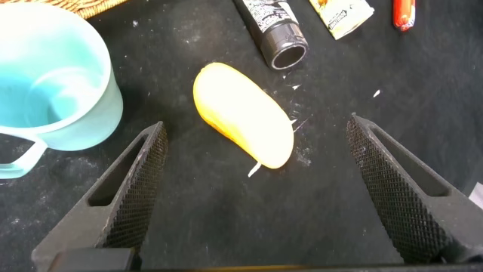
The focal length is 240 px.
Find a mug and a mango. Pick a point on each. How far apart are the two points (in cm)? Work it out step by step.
Mug: pixel (52, 83), depth ≈ 20.8 cm
Mango: pixel (243, 113), depth ≈ 22.2 cm
Offset in the image plane ≈ 16.7 cm
Depth offset = 22.2 - 20.8 = 1.4 cm
Total distance = sqrt(offset in the image plane^2 + depth offset^2) = sqrt(16.7^2 + 1.4^2) = 16.8 cm
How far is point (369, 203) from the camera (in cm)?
29.3
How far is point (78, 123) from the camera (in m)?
0.142
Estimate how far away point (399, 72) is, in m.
0.361
